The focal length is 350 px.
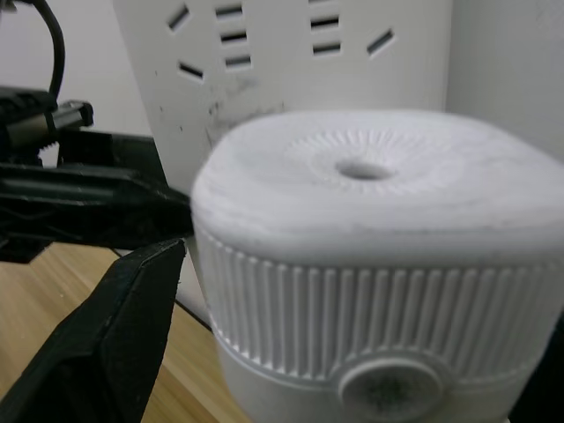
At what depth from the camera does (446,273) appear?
52 millimetres

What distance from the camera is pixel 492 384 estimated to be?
61mm

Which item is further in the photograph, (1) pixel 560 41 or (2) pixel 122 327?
(1) pixel 560 41

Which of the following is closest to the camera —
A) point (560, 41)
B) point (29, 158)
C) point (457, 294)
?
point (457, 294)

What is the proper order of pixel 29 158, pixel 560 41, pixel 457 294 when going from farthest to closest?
pixel 29 158 → pixel 560 41 → pixel 457 294

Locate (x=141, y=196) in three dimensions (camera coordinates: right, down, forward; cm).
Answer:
(-4.2, -0.5, 10.0)

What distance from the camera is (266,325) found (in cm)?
6.2

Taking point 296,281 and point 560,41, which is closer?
point 296,281

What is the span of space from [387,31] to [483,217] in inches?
1.96

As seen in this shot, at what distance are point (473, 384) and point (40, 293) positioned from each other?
19.19 inches

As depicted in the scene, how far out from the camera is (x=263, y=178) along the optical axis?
65mm

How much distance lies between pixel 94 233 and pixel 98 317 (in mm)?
54

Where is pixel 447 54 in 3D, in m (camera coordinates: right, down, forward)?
(0.041, -0.040, 0.084)

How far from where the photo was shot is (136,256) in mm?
79

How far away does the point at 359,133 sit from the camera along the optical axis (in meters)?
0.073

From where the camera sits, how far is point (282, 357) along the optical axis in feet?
0.212

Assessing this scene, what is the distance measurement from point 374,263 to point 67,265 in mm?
508

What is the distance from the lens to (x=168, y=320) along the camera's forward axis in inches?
3.18

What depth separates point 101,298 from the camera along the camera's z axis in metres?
0.065

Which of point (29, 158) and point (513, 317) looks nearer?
point (513, 317)

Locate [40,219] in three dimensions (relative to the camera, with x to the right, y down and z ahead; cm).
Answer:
(-7.4, 0.2, 10.3)
